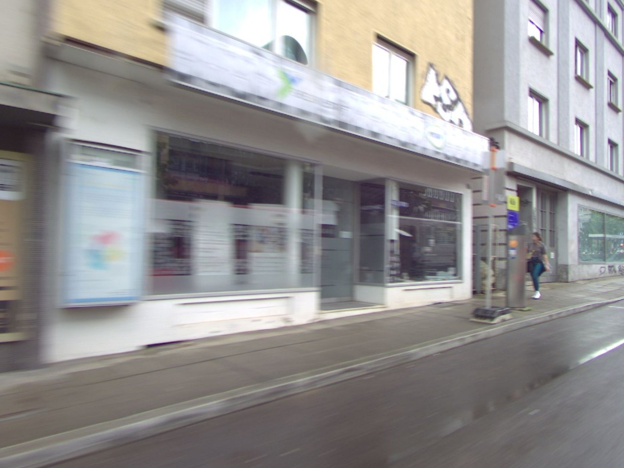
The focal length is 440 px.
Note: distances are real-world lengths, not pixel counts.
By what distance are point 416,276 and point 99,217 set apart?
8.45 m

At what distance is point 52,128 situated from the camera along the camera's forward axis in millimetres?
4695

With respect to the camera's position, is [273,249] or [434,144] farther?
[434,144]

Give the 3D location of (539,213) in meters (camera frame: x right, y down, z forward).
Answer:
(7.45, -0.65, 14.72)

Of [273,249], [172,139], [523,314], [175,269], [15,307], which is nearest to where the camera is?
[15,307]

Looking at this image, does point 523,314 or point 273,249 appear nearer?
point 273,249

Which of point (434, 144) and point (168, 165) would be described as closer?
point (168, 165)

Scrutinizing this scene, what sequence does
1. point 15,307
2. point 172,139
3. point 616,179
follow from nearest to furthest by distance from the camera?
point 15,307 → point 172,139 → point 616,179

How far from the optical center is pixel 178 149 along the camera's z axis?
6262 millimetres

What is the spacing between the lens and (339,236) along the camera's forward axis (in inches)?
389

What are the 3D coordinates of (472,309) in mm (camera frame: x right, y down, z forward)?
(3255, 1468, 9003)

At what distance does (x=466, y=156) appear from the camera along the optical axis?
9.86 m

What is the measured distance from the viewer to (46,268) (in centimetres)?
469

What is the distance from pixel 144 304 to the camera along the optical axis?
18.2ft

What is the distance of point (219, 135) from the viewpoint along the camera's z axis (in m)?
6.38

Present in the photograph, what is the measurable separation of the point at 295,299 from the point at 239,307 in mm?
1044

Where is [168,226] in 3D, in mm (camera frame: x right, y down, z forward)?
(-2099, -113, 6330)

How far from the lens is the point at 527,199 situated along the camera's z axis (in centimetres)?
1427

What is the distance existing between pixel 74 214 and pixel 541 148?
559 inches

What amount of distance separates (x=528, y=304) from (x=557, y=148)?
831 centimetres

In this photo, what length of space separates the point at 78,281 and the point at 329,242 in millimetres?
5260

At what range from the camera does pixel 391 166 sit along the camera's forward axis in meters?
9.14

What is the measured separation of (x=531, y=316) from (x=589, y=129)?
43.9 feet
